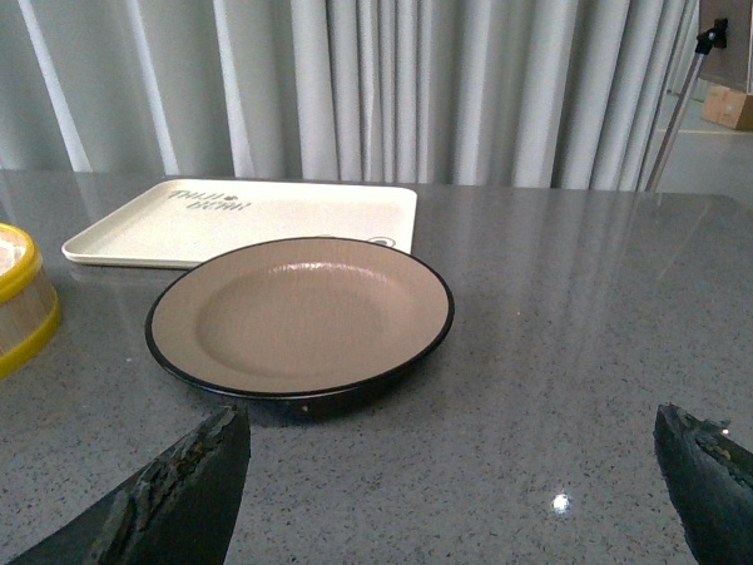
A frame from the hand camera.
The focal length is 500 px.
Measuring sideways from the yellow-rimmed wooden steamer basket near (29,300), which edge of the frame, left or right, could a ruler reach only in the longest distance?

right

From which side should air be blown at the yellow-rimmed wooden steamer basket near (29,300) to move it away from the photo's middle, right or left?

right

